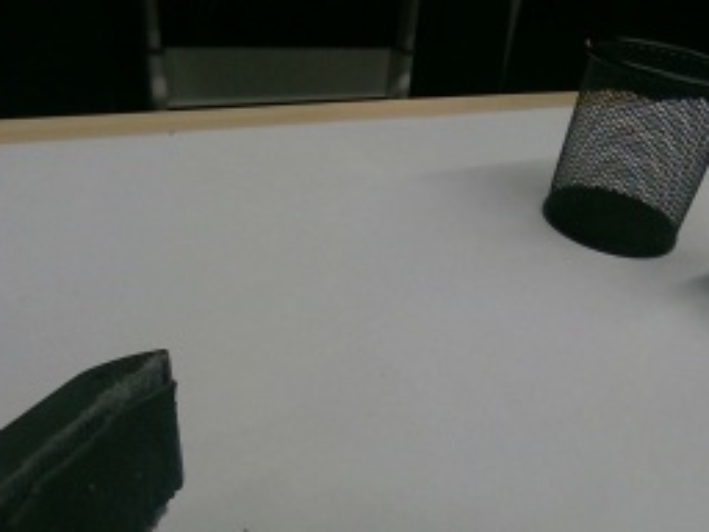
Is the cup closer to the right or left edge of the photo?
right
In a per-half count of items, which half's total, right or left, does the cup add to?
right
